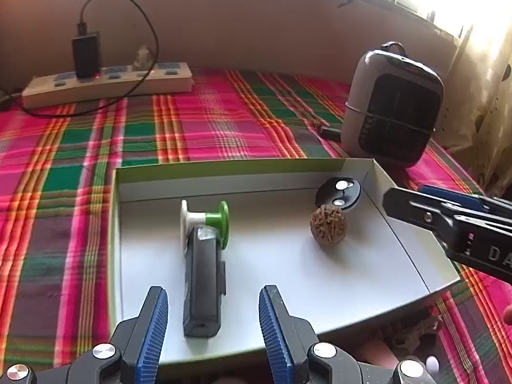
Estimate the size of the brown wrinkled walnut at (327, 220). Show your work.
Real size ≈ 3.2 cm
Opposite edges: (327, 204), (327, 246)
Size in the image = 246 - 204 = 42 px
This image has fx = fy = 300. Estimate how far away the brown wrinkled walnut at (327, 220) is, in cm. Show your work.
Distance = focal length * real size / size in the image = 300 * 3.2 / 42 = 22.9 cm
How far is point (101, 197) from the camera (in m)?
0.238
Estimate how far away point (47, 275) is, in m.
0.183
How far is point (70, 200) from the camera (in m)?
0.233
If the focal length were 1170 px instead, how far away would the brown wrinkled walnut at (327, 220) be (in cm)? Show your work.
Distance = focal length * real size / size in the image = 1170 * 3.2 / 42 = 89.1 cm
